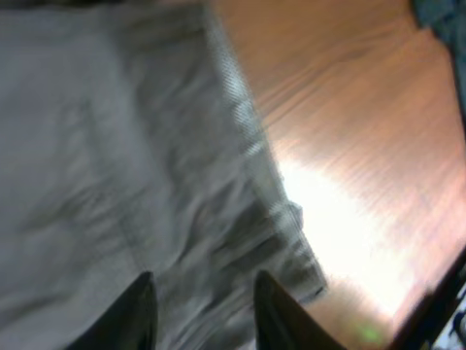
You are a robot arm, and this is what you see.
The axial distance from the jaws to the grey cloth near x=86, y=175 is 12.5 centimeters.
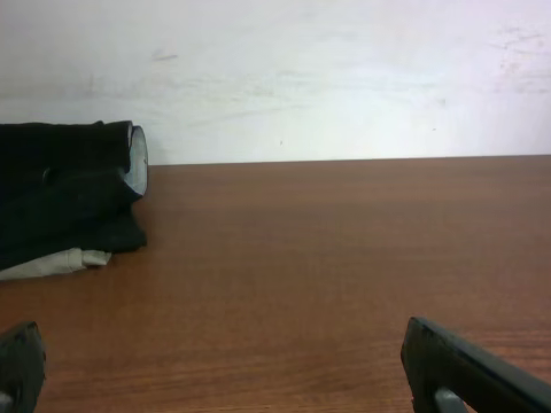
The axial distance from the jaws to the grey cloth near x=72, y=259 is 23.5 centimeters.
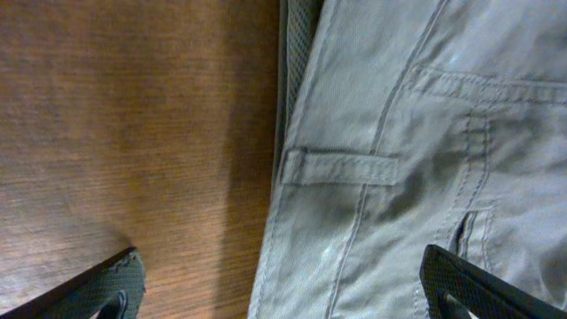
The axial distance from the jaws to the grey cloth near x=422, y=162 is 4.9 centimeters.
